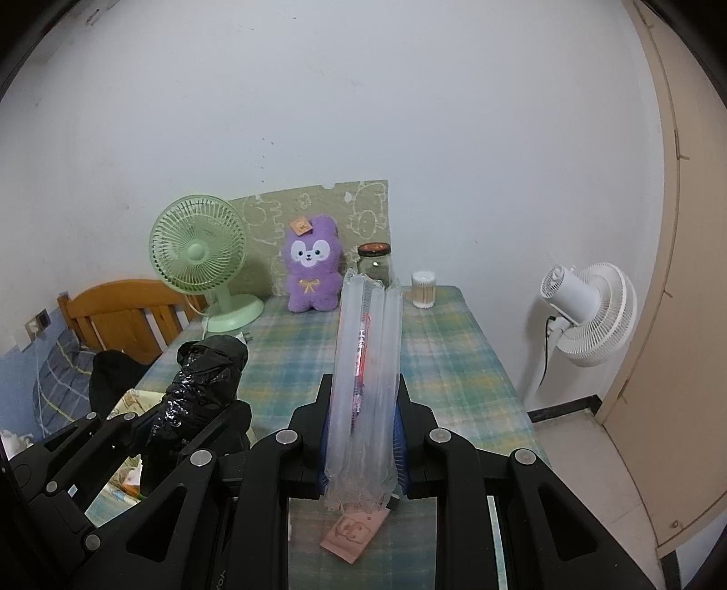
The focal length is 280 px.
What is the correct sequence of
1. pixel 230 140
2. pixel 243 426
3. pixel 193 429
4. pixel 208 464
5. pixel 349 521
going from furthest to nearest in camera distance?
1. pixel 230 140
2. pixel 349 521
3. pixel 243 426
4. pixel 193 429
5. pixel 208 464

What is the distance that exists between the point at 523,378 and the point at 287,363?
84.9 centimetres

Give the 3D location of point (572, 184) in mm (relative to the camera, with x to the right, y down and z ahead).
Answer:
(601, -366, 567)

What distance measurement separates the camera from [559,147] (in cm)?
52.1

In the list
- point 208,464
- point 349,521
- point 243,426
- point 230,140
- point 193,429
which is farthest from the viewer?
point 230,140

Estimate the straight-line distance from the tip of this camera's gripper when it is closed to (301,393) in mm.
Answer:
317

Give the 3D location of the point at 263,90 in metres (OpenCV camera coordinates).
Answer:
(-0.236, -0.536, 0.484)

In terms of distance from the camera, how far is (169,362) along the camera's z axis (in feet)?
1.643

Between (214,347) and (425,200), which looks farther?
(425,200)

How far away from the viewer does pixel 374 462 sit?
8.0cm

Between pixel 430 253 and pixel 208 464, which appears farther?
pixel 430 253

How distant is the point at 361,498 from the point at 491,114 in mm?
767

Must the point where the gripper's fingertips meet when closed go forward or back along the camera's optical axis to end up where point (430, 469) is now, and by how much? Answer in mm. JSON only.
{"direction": "back", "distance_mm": 62}

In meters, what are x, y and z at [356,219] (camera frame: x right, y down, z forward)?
(-0.013, -0.225, 0.652)

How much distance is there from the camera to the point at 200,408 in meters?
0.111

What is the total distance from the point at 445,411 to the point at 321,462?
1.077 ft

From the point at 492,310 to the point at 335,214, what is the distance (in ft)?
1.697

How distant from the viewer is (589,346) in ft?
1.658

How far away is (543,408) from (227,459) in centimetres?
130.9

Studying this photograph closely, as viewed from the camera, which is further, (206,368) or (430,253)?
(430,253)

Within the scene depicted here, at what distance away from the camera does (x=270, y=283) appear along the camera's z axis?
73.4cm

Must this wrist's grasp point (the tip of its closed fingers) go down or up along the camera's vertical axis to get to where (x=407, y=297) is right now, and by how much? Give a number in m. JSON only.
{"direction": "up", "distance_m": 0.073}

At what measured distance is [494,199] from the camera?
0.612 metres

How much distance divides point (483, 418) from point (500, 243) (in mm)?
509

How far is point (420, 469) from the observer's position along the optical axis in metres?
0.067

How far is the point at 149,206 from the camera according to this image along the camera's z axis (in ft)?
1.997

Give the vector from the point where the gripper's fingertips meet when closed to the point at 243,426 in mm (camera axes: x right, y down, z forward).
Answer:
(-61, 22, -3)
